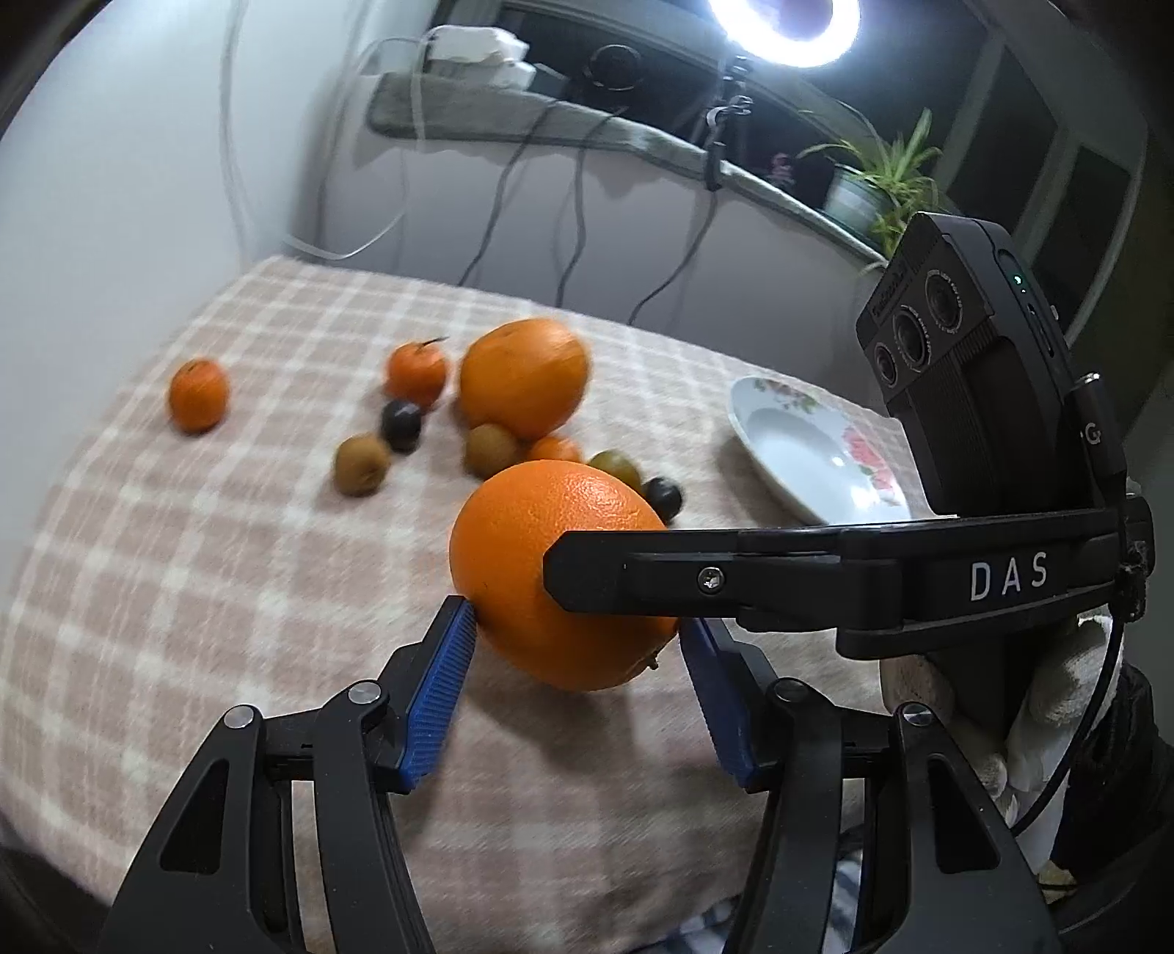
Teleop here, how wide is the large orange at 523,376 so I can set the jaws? Just about 0.07 metres.
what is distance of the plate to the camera The depth is 0.35 metres.
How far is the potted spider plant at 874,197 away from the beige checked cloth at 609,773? About 0.81 metres.
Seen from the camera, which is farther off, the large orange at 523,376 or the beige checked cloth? It would be the large orange.
